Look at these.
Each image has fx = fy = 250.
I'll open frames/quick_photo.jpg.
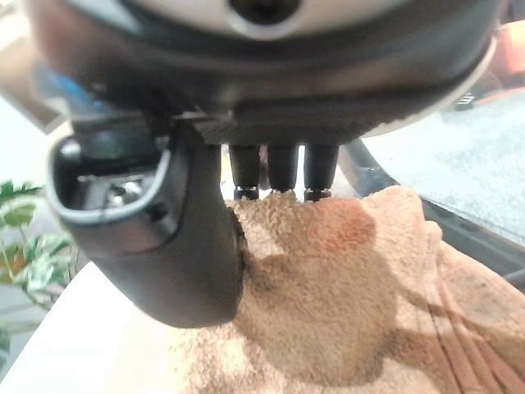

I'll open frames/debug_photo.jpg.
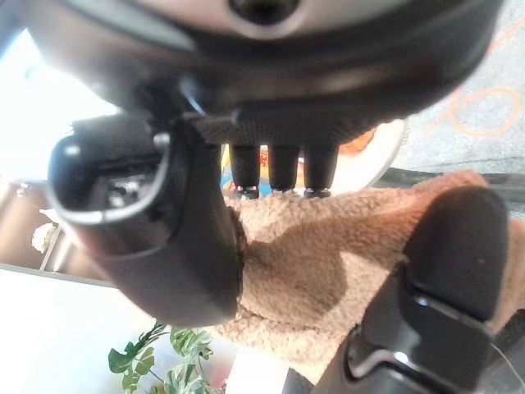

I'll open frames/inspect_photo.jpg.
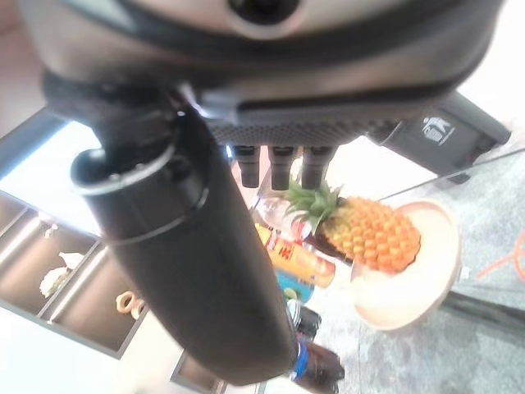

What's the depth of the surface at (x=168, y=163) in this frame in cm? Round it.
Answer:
6 cm.
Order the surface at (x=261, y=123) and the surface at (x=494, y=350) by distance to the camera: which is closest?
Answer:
The surface at (x=261, y=123).
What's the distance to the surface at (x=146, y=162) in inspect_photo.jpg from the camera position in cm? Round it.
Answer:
5 cm.
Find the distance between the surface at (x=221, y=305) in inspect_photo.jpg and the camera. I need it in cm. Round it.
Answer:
7 cm.
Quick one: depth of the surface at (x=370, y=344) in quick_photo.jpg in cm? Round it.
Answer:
11 cm.
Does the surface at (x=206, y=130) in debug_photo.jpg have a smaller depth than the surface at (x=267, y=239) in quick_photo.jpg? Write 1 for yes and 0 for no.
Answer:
1
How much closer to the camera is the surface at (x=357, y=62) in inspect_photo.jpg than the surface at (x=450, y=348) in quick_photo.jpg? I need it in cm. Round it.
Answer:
6 cm.
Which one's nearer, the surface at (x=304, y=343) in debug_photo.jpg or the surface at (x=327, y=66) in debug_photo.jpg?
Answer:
The surface at (x=327, y=66) in debug_photo.jpg.
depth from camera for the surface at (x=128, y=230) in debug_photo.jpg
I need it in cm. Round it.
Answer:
5 cm.
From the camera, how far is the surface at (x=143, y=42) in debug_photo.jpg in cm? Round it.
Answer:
4 cm.
